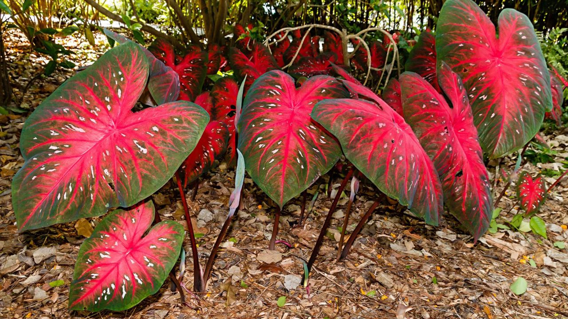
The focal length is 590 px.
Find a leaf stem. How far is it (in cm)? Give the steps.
Pixel: (192, 239)
Opposite edges: (178, 171), (202, 291)
Apparent size = √((202 - 178)² + (291 - 171)²) = 122 px
Real size ≈ 18.0 cm
Depth = focal length · real size / apparent size = 590 · 18.0 / 122 = 87.0 cm
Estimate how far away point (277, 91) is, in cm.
83.2
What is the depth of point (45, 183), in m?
0.695
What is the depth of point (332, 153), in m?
0.811
